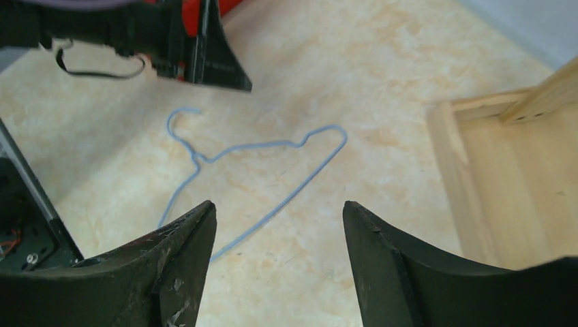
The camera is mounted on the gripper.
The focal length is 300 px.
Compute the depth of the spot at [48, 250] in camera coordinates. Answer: The spot at [48, 250] is at a depth of 437 millimeters.
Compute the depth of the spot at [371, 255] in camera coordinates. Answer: The spot at [371, 255] is at a depth of 103 millimeters.
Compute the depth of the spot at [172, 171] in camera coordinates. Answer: The spot at [172, 171] is at a depth of 457 millimeters.
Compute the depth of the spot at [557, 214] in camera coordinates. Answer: The spot at [557, 214] is at a depth of 373 millimeters.
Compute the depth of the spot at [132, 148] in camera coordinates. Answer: The spot at [132, 148] is at a depth of 475 millimeters.
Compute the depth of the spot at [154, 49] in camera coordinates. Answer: The spot at [154, 49] is at a depth of 312 millimeters.
